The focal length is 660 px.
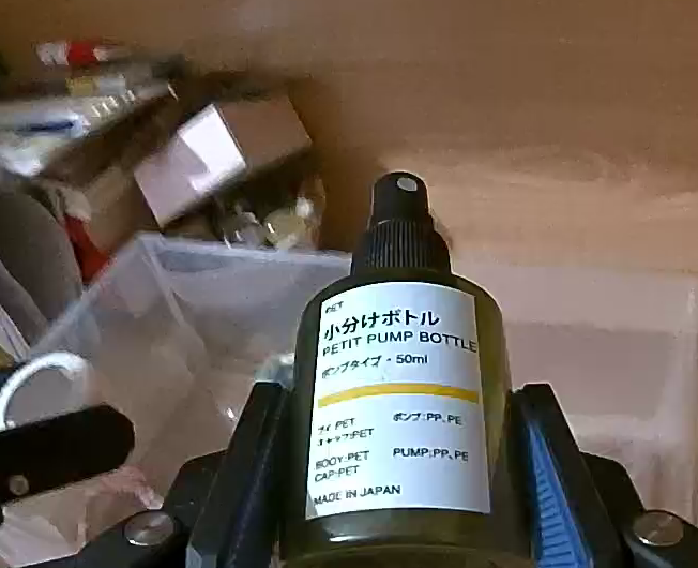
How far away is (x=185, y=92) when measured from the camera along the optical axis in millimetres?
335

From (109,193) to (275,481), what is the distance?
28.9 cm

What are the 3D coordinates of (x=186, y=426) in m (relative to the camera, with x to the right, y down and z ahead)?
(-0.082, 0.071, 0.321)

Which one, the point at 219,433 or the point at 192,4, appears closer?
the point at 219,433

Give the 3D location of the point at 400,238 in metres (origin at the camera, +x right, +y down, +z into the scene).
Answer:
(0.011, -0.009, 0.137)

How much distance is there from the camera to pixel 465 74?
0.321m

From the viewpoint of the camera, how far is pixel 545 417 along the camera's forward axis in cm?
10.4

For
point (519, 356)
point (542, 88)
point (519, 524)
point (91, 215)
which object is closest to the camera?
point (519, 524)

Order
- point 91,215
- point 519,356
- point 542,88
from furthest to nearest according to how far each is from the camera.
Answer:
point 91,215, point 542,88, point 519,356

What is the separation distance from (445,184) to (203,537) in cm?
30.7

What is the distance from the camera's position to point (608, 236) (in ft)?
1.117

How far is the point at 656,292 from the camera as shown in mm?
227

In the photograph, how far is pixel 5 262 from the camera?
32.4cm

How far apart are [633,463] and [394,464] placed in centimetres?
19.6

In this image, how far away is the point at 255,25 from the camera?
0.351m

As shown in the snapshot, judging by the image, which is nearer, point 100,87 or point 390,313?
point 390,313

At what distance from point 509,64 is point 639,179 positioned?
90 mm

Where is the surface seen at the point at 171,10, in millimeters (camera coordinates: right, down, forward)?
(-109, -163, 367)

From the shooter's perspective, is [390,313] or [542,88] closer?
[390,313]

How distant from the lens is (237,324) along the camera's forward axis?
1.091 feet

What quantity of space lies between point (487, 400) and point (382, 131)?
277mm

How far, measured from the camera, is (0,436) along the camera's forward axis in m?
0.141

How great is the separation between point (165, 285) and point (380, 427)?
256mm
